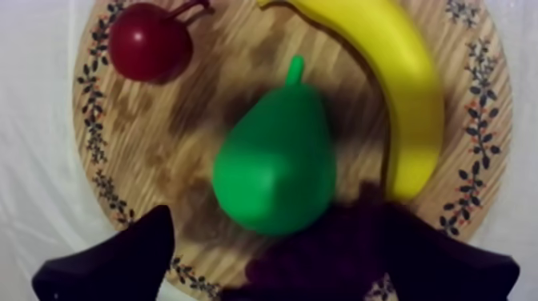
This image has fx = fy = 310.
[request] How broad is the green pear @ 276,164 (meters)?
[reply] 0.077 m
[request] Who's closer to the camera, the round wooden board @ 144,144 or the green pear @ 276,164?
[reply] the green pear
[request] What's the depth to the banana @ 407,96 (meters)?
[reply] 0.147 m
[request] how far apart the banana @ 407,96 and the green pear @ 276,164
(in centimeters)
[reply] 7.6 cm
